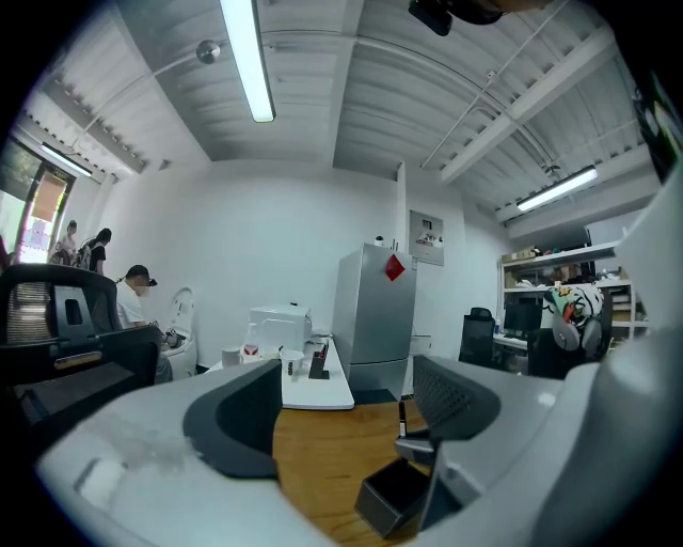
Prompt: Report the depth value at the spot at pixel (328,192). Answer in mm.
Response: 1701 millimeters.

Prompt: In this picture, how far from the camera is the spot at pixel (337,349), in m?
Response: 1.231 meters.

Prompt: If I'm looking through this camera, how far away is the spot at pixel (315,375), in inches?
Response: 24.5 inches.

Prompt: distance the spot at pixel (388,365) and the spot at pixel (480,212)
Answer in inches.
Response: 108.5 inches.

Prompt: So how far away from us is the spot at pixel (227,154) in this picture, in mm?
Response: 1587 millimeters.

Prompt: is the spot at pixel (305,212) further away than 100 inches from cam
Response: No.

